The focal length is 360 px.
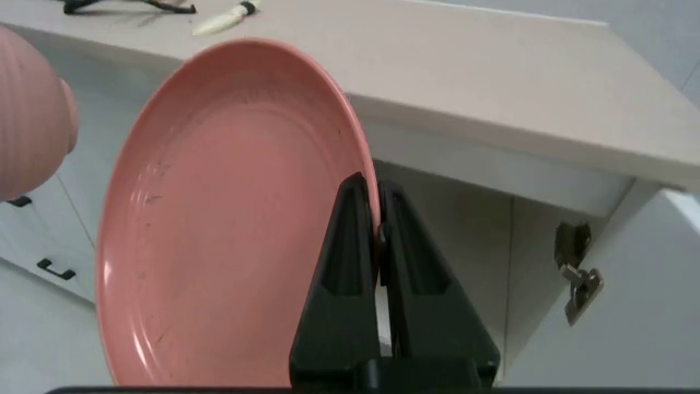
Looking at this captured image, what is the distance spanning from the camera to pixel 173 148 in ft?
0.628

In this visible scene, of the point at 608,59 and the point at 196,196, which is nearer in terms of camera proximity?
the point at 196,196

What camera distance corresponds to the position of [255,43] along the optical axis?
0.485 ft

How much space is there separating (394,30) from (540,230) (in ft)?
1.153

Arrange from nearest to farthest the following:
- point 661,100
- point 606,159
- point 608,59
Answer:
point 606,159 → point 661,100 → point 608,59

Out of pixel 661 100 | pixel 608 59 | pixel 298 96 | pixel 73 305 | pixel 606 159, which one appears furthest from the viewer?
pixel 73 305

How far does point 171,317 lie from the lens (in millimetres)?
181

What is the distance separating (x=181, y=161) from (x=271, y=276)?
8.4 centimetres

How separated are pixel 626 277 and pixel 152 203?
332mm

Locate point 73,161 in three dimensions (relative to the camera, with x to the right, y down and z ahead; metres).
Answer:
(-0.413, -0.054, 0.534)

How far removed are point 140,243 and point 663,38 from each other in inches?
34.37

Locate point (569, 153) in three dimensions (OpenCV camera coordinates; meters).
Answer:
(0.159, -0.030, 0.247)

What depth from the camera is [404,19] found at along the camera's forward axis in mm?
554

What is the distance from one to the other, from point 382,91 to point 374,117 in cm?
2.7

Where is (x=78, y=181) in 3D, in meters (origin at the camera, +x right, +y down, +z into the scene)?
(-0.426, -0.025, 0.560)

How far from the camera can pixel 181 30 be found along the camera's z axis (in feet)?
1.395

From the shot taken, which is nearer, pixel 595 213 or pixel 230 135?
pixel 230 135

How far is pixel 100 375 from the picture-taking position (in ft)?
2.761

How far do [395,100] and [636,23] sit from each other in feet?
2.109

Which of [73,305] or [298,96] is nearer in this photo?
[298,96]

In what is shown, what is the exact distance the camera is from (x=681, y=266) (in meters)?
0.215

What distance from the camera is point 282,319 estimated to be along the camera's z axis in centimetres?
15.0

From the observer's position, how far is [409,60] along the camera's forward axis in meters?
0.377
